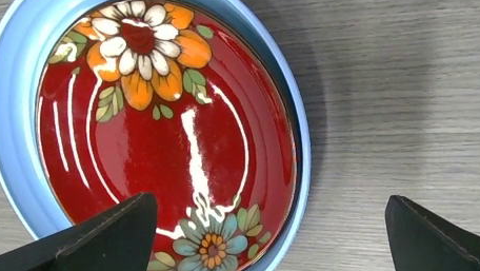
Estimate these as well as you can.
1. A crop window starts centred on the image; to bring it closer to the dark red patterned plate at 164,143, should it slide left or right?
left
2. If you read the photo like a line of Hebrew text, does the dark red patterned plate at 164,143 come before or after the middle?
after
3. Would rotating the camera to the left push the light blue plate at 12,80 further from the centre of view?
no
4. After the wrist spins the camera 180 degrees about its viewing axis, where does the light blue plate at 12,80 appear, left or right?
right
